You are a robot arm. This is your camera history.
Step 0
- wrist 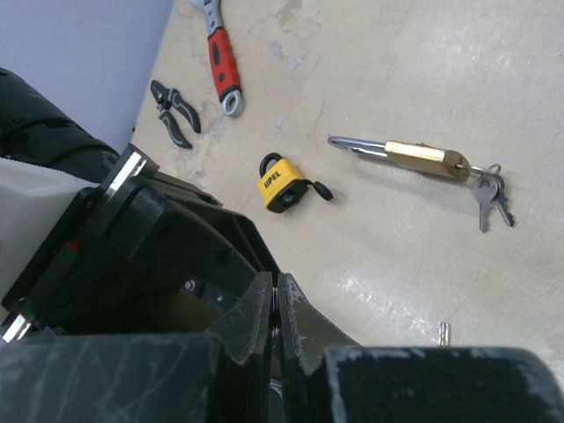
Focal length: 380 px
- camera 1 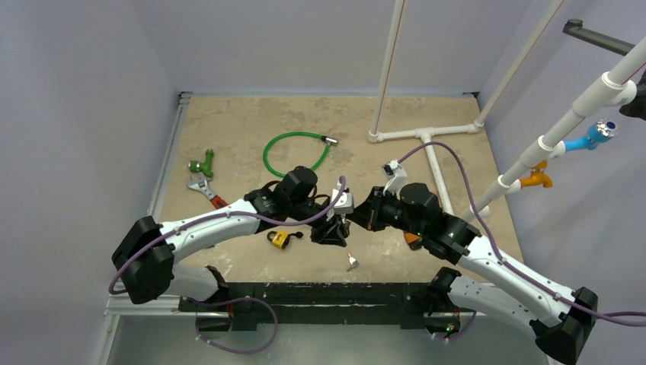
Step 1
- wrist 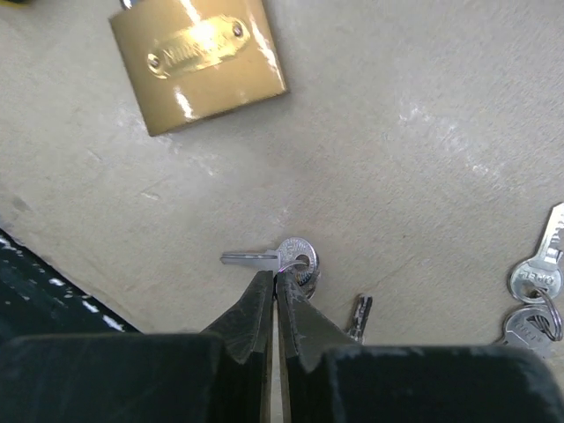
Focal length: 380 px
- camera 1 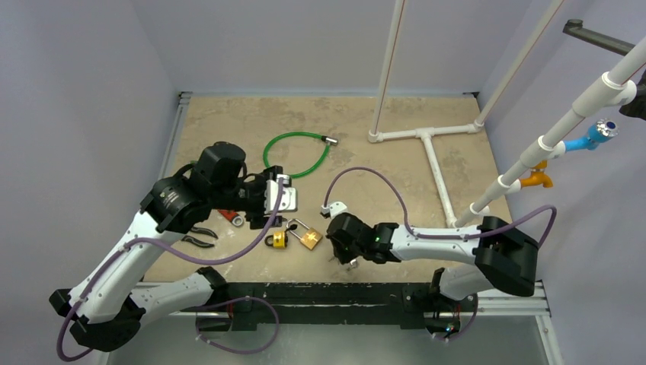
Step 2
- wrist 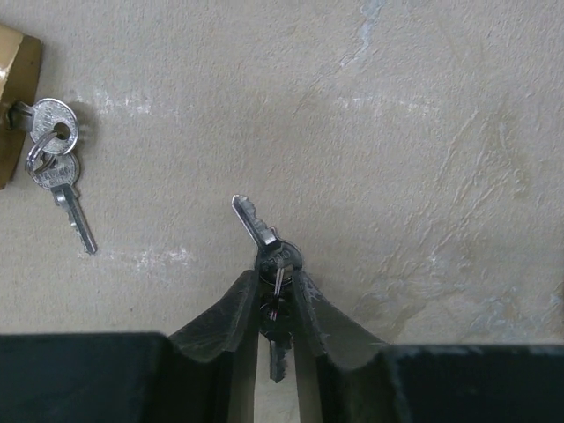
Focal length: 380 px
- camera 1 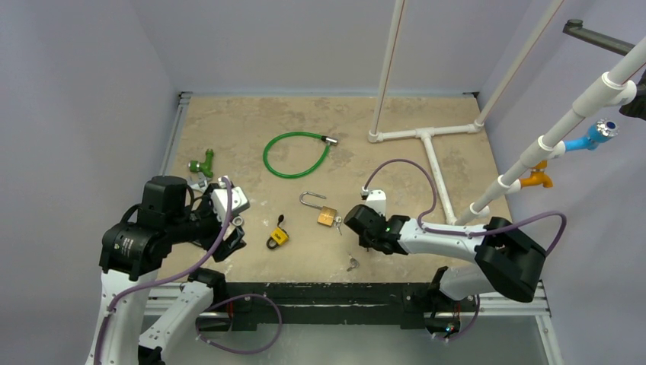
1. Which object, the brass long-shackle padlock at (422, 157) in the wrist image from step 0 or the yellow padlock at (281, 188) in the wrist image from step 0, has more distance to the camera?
The more distant is the yellow padlock.
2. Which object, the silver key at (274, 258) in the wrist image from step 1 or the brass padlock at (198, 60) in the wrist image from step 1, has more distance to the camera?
I think the silver key.
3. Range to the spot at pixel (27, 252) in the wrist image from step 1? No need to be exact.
I'd say 19 cm.
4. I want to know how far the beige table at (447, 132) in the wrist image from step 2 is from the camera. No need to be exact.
Looks like 14 cm.
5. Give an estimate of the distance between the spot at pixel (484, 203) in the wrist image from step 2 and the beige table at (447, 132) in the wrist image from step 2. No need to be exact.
That's roughly 3 cm.
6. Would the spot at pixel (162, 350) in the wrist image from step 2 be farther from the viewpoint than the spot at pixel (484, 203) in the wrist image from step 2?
No.
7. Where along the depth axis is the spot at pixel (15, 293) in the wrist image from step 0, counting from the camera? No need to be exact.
12 cm.
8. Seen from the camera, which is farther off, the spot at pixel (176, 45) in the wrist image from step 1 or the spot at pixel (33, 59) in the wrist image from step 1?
I think the spot at pixel (33, 59) in the wrist image from step 1.
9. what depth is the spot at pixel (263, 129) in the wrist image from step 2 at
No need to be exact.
I'd say 14 cm.
